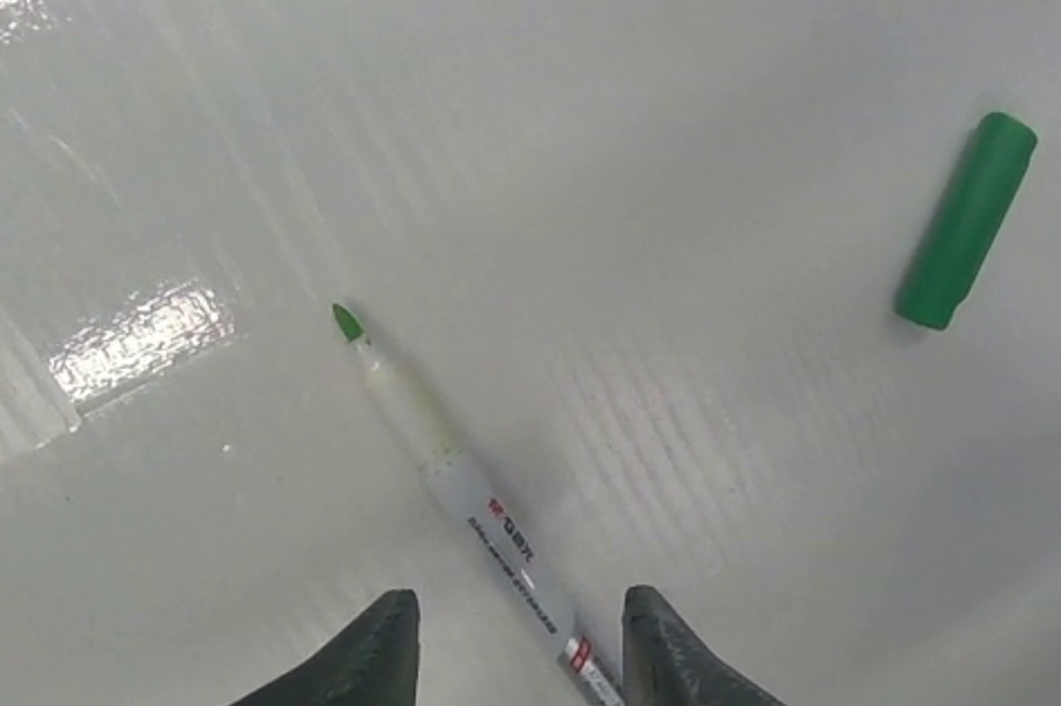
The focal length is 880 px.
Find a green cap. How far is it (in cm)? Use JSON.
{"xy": [967, 219], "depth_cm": 17.2}
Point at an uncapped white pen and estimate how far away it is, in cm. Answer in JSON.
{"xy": [468, 507], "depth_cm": 17.6}
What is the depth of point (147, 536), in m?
0.170
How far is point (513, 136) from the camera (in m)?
0.161
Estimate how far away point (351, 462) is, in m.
0.172
